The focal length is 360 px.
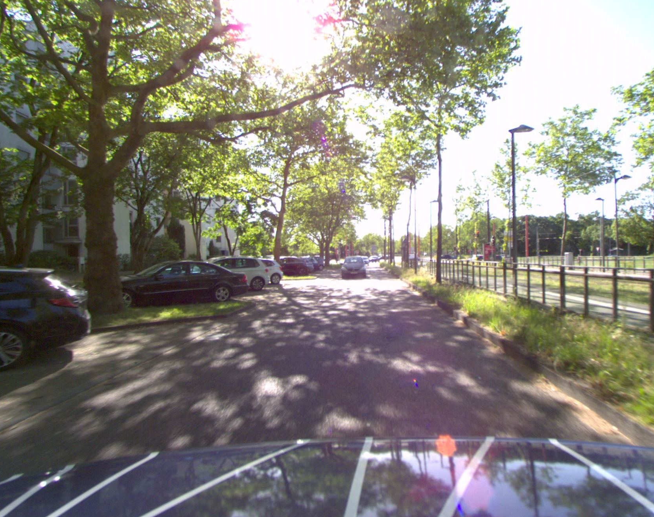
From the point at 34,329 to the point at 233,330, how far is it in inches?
149

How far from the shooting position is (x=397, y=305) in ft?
37.9

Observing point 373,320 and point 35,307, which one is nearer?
point 35,307

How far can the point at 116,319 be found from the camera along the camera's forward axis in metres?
8.96

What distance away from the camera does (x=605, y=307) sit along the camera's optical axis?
7.48 meters

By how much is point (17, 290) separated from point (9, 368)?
3.52 feet

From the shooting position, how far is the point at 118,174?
29.2ft

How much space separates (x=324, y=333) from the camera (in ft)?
26.0

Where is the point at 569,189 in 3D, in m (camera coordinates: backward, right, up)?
(-21.69, 16.03, 4.54)

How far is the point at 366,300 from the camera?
1330 centimetres

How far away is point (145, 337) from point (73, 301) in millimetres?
2151

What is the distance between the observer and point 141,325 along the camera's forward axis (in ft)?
28.5

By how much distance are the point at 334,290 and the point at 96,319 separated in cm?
1025

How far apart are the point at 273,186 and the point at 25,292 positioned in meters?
23.1

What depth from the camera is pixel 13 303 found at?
5626 mm

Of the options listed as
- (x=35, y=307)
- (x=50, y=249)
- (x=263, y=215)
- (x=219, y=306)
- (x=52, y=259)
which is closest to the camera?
(x=35, y=307)

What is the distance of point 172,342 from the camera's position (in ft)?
25.1

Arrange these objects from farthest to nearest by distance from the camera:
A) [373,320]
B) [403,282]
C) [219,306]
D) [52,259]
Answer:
[52,259]
[403,282]
[219,306]
[373,320]

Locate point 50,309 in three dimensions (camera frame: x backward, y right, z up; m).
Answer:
(-5.79, -3.96, -0.75)

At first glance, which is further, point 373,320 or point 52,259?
point 52,259

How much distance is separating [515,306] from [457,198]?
5127cm

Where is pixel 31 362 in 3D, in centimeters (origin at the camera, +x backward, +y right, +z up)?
(-562, -409, -147)

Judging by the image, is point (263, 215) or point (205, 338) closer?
point (205, 338)
